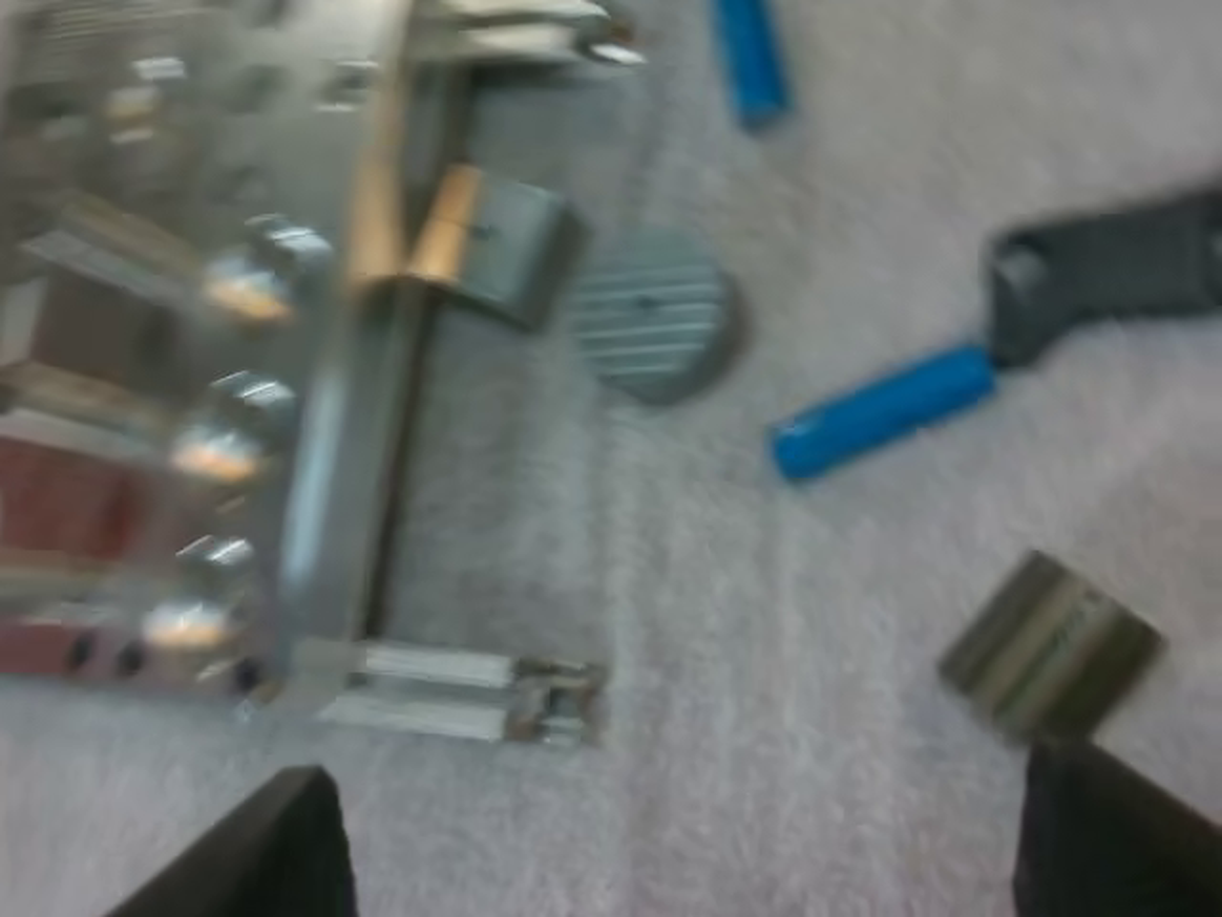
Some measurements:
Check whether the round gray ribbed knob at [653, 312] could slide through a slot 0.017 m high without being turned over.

Nope

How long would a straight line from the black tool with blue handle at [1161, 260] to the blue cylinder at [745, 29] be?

0.148 m

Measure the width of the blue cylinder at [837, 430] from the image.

0.018 m

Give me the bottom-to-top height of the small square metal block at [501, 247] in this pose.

0.029 m

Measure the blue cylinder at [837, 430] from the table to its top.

0.016 m

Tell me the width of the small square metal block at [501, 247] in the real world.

0.047 m

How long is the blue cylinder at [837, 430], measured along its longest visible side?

0.065 m

